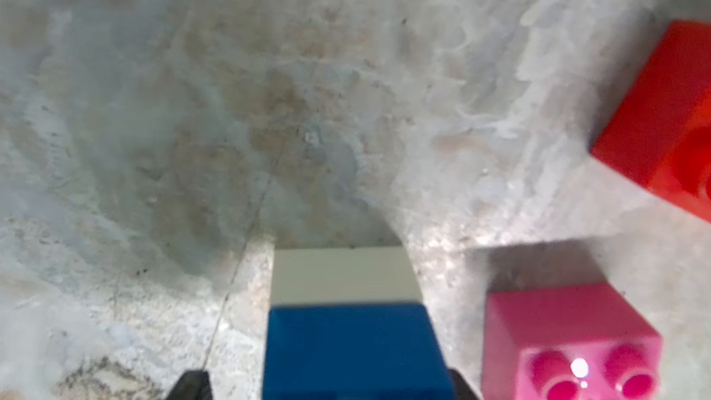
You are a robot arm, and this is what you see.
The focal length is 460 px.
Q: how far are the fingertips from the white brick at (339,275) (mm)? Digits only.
22
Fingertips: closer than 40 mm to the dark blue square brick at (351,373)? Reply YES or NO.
YES.
